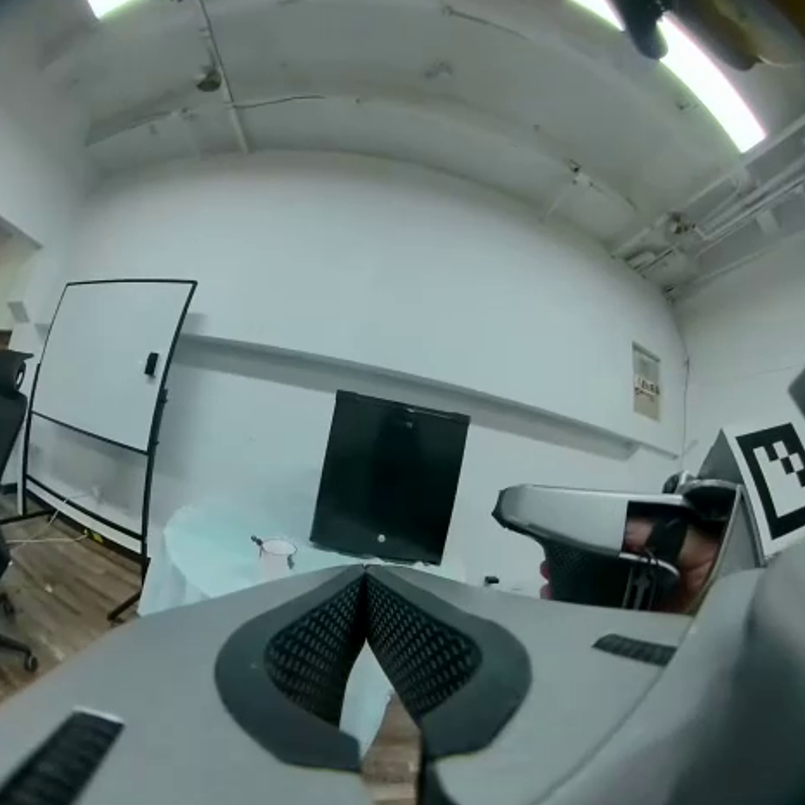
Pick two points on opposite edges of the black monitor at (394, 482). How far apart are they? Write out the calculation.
Actual size ≈ 39.5 cm
Opposite edges: (322, 468), (456, 494)
Apparent size = √((456 − 322)² + (494 − 468)²) = 136 px
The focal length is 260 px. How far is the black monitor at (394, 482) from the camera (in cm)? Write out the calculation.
Distance = focal length × actual size / apparent size = 260 × 39.5 / 136 = 75.5 cm
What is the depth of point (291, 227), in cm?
123.0
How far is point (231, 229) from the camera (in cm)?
120.7
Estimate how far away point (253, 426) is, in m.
1.344
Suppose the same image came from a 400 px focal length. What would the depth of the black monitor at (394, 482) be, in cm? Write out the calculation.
Distance = focal length × actual size / apparent size = 400 × 39.5 / 136 = 116.2 cm
